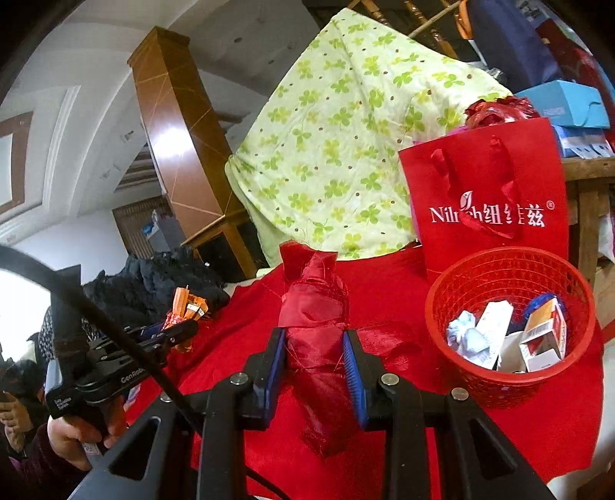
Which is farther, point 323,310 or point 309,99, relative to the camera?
point 309,99

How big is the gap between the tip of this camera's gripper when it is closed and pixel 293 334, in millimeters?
22

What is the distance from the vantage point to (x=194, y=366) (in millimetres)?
679

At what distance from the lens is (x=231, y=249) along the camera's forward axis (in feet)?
4.229

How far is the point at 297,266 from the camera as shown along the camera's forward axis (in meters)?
0.137

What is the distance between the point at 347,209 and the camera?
1.137 metres

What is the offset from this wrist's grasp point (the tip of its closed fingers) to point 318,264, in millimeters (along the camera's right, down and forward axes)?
(3, -40, 1)

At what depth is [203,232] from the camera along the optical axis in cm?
128.2

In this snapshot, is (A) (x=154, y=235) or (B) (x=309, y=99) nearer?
(B) (x=309, y=99)

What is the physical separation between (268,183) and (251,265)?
1.565 ft

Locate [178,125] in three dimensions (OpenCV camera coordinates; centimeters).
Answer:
(-80.5, -88.0, 106.3)

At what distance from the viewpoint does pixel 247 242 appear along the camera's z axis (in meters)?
1.340

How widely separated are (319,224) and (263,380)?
1120 mm

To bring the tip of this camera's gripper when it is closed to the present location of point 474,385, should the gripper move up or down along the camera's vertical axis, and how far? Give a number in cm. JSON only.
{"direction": "down", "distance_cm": 9.5}

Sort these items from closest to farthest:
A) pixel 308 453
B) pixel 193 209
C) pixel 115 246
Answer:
pixel 308 453 → pixel 193 209 → pixel 115 246

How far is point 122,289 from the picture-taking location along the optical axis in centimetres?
83.0

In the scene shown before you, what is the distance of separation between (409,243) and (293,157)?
0.746 meters

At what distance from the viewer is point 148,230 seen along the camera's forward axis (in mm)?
3837

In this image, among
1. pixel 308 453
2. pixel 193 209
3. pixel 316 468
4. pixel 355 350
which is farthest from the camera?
pixel 193 209

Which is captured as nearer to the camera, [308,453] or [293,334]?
[293,334]

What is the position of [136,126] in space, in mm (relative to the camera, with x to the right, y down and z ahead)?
(-2271, -1872, 1983)

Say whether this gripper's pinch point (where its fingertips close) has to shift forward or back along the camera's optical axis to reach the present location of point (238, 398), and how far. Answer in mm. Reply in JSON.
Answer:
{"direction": "back", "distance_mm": 60}

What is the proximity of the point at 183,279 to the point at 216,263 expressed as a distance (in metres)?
0.400

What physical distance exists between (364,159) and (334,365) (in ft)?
3.758

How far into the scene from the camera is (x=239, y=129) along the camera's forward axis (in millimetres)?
3724

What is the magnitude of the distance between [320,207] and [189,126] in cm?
94.9

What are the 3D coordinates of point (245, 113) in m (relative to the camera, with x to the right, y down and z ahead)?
(-1.179, -2.807, 3.412)
